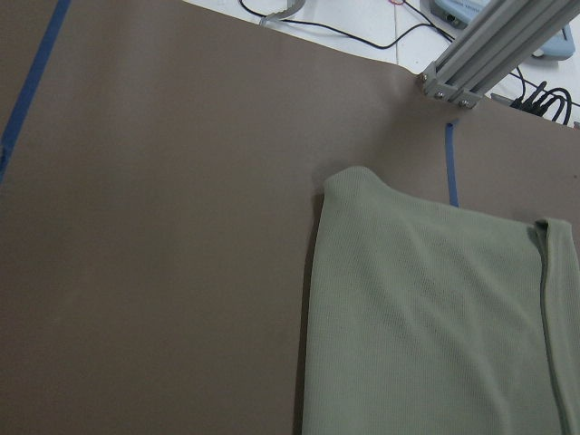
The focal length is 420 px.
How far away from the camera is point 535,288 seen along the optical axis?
1.377ft

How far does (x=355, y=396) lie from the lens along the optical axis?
32.3 cm

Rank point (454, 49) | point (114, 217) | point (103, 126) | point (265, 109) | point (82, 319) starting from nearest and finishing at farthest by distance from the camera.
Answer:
point (82, 319) → point (114, 217) → point (103, 126) → point (265, 109) → point (454, 49)

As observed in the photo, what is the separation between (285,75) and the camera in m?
0.422

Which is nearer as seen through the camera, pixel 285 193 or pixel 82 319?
pixel 82 319

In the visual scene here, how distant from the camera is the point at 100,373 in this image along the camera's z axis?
0.276 meters

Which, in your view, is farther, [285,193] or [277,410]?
[285,193]

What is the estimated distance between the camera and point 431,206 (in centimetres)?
41.7

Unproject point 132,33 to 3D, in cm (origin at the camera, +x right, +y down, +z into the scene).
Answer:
(-14.3, -17.0, 38.2)

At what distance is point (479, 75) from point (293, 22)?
0.285 metres

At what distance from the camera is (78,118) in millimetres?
336

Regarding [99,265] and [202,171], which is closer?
[99,265]

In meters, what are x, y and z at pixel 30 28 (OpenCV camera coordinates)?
(-0.218, -0.161, 0.352)

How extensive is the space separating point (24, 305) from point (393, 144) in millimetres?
350

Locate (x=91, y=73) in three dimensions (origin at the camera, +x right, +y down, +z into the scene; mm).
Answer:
(-167, -123, 354)

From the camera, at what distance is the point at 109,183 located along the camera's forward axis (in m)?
0.325

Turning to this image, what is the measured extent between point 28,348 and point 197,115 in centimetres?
22.0

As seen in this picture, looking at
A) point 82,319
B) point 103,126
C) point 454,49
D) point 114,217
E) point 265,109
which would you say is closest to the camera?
point 82,319

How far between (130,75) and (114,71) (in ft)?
0.042

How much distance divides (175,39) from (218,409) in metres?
0.323

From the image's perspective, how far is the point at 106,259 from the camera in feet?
0.997

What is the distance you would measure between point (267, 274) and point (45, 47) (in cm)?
26.4

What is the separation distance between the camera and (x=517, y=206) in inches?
18.09
